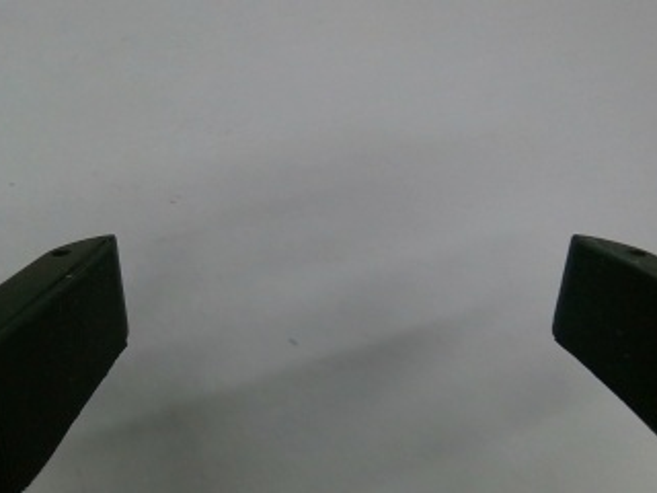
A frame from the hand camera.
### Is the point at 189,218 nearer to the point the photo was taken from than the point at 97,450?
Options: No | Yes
No

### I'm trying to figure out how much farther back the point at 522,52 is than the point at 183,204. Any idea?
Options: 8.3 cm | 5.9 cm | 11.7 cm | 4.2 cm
5.9 cm

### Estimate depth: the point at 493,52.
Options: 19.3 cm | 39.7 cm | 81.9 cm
19.3 cm

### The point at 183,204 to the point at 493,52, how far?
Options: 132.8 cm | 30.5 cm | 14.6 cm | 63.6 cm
14.6 cm

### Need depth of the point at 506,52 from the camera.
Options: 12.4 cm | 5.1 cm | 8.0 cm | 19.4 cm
19.4 cm

